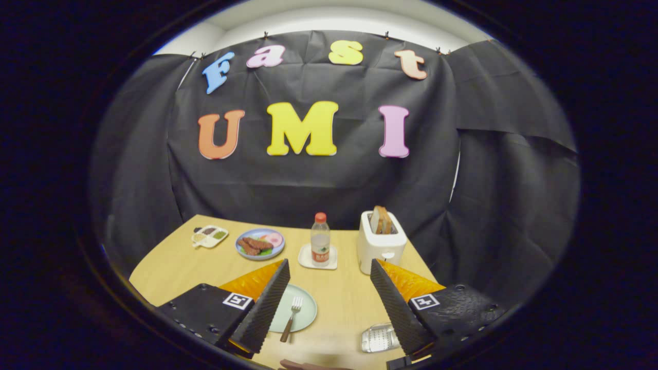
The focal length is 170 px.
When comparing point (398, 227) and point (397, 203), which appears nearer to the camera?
point (398, 227)

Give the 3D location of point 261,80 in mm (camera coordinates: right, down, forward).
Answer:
(-405, -698, 665)

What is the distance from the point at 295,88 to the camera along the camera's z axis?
691mm

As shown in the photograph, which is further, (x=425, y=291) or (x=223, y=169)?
(x=223, y=169)

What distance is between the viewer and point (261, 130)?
2.436ft

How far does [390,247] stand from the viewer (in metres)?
0.404

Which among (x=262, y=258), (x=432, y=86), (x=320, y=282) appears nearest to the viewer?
(x=320, y=282)

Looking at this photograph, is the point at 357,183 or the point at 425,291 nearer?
the point at 425,291

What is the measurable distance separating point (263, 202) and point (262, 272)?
780mm

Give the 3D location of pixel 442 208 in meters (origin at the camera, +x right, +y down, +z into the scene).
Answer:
(0.640, 0.134, 0.815)

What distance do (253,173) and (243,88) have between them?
59.6cm

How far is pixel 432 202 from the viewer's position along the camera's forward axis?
0.816 m

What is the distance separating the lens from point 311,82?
686 mm

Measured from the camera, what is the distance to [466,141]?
0.659 metres

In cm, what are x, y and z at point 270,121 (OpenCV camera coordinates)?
(-32.1, -39.0, 73.4)

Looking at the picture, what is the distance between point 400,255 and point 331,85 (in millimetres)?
899

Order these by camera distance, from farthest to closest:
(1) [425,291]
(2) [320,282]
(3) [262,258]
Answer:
(3) [262,258]
(2) [320,282]
(1) [425,291]

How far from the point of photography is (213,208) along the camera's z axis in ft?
2.640

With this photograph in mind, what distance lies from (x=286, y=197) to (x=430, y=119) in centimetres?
92.2

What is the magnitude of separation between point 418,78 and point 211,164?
4.416 ft

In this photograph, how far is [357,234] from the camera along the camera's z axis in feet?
2.319

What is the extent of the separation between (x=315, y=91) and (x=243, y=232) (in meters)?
0.862

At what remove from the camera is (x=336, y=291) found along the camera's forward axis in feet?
1.310
